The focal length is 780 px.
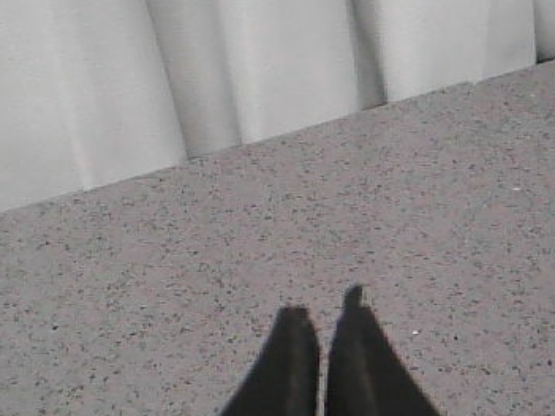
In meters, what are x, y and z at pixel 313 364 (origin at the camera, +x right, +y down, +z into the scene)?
(0.004, 0.019, 0.095)

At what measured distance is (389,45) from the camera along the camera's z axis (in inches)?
21.64

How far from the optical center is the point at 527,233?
1.471ft

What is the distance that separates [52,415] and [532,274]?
25.4cm

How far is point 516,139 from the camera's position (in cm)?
51.8

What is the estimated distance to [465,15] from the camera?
538mm

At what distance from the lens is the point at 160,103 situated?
1.642 ft

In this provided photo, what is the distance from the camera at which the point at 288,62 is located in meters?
0.518

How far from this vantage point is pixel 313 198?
49.0 cm

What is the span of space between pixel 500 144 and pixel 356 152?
97 millimetres

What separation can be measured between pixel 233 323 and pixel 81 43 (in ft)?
0.589

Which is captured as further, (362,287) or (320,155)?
(320,155)

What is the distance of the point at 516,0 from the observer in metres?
0.550

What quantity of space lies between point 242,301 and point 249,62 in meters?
0.163

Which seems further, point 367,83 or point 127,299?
point 367,83

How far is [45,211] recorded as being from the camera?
0.505m

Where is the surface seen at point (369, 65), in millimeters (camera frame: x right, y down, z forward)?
(68, -106, 569)

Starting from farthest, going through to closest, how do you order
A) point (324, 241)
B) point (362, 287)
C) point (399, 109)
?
1. point (399, 109)
2. point (324, 241)
3. point (362, 287)

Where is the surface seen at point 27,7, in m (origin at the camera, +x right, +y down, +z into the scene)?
(-0.140, -0.113, 0.443)

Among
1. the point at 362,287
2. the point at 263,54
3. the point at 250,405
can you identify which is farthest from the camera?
the point at 263,54

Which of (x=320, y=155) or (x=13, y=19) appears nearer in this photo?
(x=13, y=19)

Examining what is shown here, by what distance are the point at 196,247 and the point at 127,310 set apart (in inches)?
2.23

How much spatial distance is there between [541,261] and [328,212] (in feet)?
0.421
